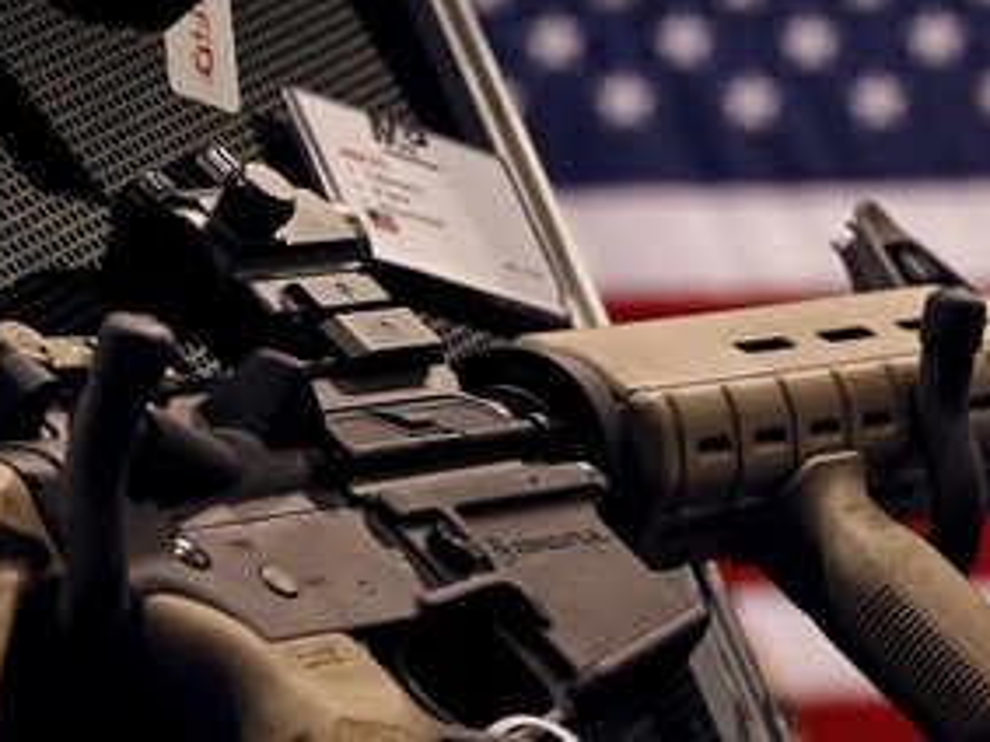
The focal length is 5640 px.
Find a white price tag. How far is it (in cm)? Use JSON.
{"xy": [428, 201], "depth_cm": 179.6}
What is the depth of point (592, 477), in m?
1.565
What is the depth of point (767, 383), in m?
1.646
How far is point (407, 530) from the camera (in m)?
1.496
